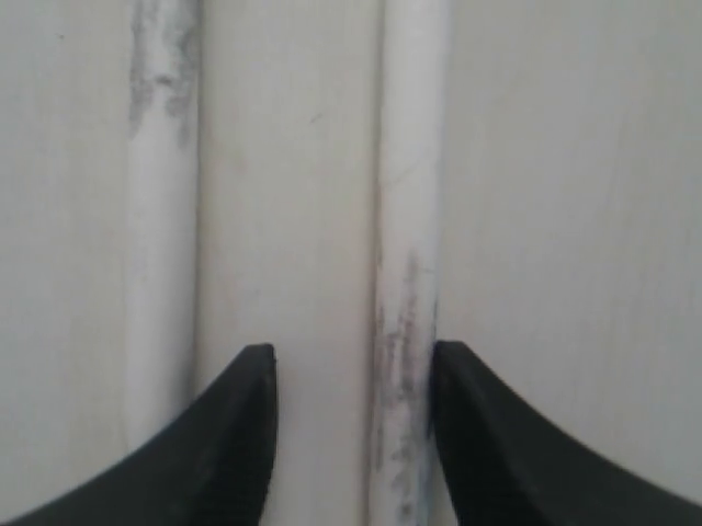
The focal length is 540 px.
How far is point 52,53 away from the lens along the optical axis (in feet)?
0.355

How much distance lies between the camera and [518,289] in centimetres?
13.0

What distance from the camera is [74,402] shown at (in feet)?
0.389

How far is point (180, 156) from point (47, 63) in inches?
1.20

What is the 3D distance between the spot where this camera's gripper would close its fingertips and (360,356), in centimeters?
0.8

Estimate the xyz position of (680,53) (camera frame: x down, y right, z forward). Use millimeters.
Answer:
(-43, 78, 127)

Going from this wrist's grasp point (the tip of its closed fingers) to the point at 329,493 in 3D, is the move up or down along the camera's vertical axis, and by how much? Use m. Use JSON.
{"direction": "down", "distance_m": 0.029}

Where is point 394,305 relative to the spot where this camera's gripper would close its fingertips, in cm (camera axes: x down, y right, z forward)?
(-1.7, 0.9, 0.1)

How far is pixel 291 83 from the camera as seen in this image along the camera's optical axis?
0.379 feet

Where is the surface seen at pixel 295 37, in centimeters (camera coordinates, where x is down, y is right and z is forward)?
(-4.2, -1.1, 11.5)

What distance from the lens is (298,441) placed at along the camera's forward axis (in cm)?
12.7

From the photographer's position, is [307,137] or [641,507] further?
[307,137]

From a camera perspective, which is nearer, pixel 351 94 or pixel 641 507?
pixel 641 507

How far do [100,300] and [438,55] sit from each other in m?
0.090

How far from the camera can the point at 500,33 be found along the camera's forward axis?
12.1cm

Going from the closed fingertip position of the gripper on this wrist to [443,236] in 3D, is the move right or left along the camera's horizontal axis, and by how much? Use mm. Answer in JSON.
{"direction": "right", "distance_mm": 20}

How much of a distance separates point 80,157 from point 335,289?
0.060 metres

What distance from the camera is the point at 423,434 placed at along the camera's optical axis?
0.402 feet

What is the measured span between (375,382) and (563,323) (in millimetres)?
48

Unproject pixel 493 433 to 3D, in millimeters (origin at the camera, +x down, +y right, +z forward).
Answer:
(29, 21, 80)

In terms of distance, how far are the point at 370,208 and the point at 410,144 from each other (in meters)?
0.017

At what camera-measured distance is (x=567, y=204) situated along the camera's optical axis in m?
0.129

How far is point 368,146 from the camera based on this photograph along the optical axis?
120 mm

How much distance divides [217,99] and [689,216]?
11.5cm
